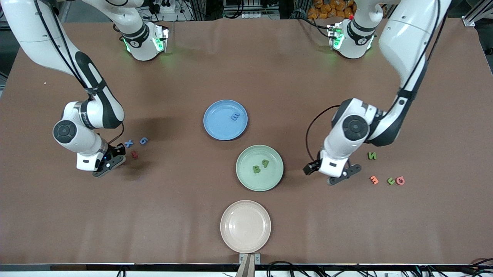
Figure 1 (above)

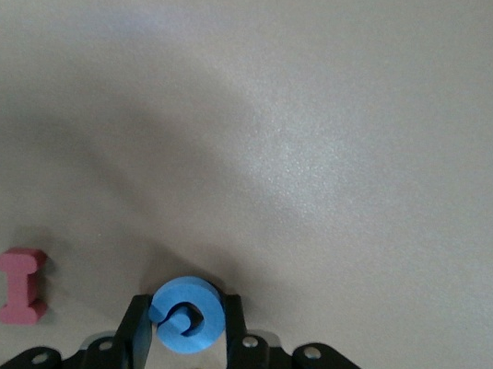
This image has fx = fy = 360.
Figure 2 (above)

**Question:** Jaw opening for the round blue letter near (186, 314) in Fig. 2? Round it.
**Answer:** 3 cm

